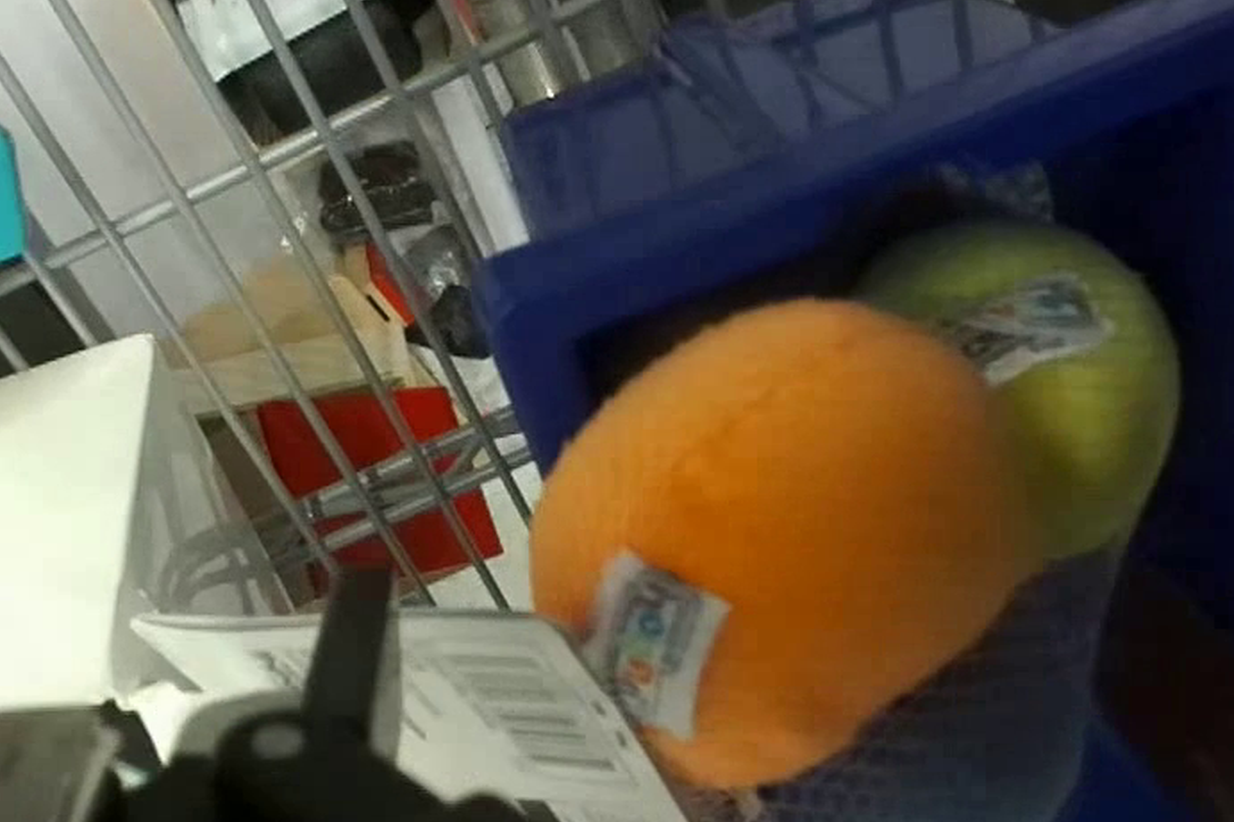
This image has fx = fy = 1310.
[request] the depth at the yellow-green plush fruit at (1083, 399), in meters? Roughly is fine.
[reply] It's about 0.19 m away.
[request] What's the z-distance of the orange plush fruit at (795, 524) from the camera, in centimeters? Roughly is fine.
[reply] Looks like 17 cm.
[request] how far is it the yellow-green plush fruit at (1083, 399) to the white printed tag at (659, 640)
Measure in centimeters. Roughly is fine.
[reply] Approximately 7 cm.
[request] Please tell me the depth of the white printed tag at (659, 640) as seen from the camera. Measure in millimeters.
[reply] I'd say 173 mm.
